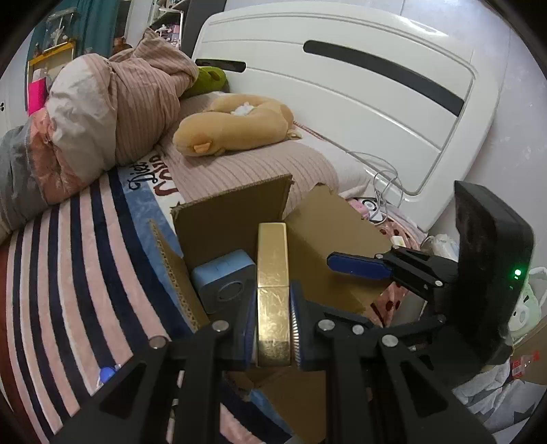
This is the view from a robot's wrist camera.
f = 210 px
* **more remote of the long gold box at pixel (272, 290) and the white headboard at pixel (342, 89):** the white headboard
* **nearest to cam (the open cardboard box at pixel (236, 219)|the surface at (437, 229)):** the open cardboard box at pixel (236, 219)
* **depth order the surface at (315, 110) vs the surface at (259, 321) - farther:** the surface at (315, 110)
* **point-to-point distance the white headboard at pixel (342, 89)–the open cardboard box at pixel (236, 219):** 544 millimetres
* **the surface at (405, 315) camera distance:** 374 millimetres
